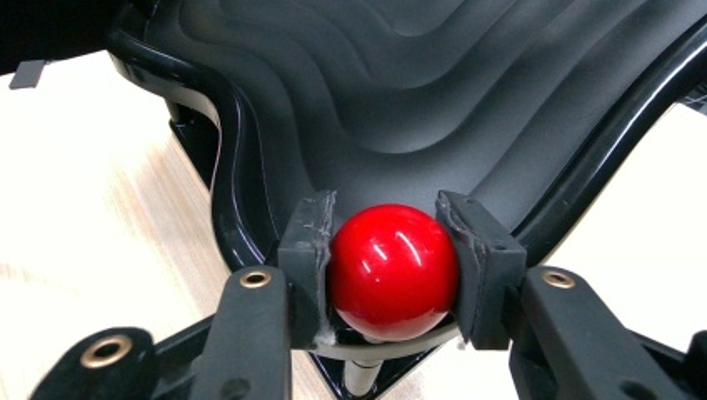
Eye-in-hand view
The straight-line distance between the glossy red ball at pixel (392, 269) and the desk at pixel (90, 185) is 283 mm.
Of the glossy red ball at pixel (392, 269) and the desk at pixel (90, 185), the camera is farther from the desk.
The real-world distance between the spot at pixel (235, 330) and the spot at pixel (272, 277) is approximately 15 mm.
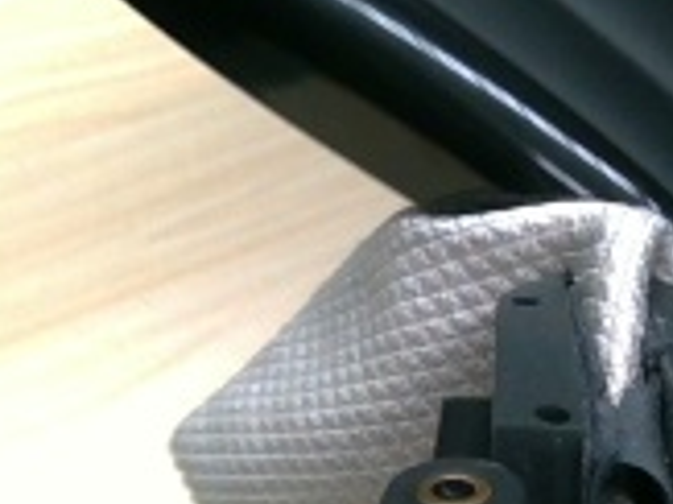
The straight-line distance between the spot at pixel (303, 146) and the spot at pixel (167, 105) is 59 mm.
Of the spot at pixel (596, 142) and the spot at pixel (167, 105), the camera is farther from the spot at pixel (167, 105).
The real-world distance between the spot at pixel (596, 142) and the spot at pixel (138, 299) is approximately 235 mm.
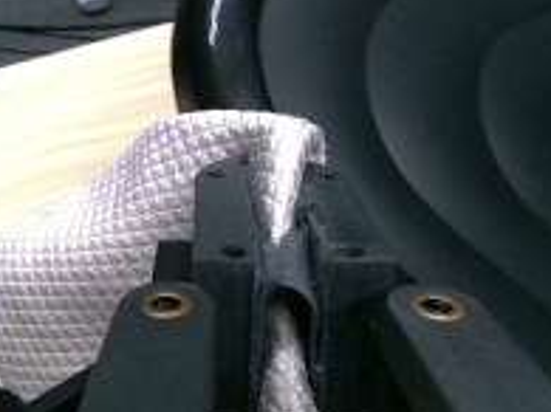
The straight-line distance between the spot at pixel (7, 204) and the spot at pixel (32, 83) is 101 mm.
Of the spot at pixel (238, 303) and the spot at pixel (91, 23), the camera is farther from the spot at pixel (91, 23).
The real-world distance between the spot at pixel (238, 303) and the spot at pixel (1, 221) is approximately 305 mm.
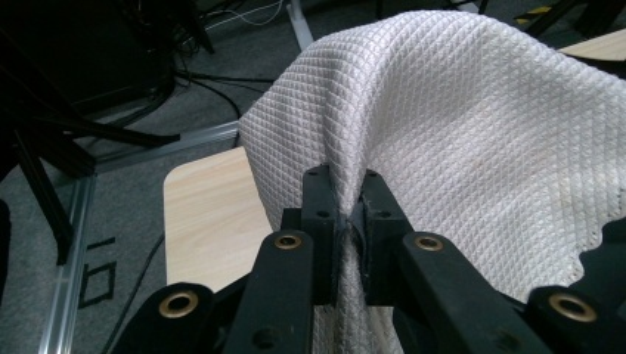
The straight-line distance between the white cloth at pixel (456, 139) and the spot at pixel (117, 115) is 1553 mm.
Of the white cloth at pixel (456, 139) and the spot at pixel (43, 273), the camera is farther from the spot at pixel (43, 273).
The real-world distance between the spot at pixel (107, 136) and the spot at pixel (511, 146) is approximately 1299 mm.
